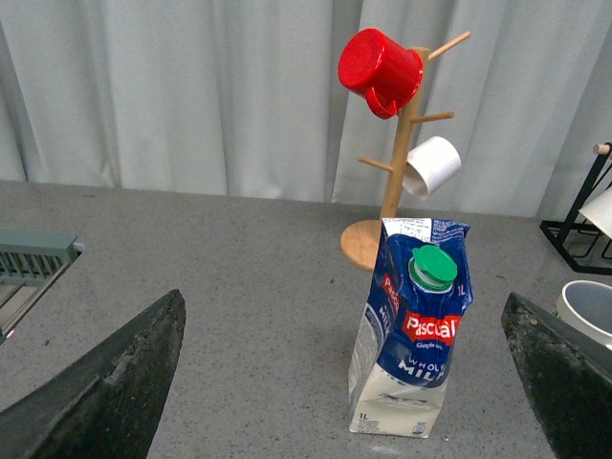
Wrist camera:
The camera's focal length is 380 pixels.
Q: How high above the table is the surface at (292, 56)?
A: 24.8cm
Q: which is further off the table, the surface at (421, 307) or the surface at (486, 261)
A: The surface at (421, 307)
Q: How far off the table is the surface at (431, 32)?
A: 29.2cm
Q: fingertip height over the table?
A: 27.6cm
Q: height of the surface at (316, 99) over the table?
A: 18.8cm
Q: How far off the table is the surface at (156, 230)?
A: 0.0cm
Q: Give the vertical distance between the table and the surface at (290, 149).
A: 9.9cm
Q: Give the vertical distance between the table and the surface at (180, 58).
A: 23.4cm
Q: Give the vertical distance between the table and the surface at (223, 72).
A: 21.4cm
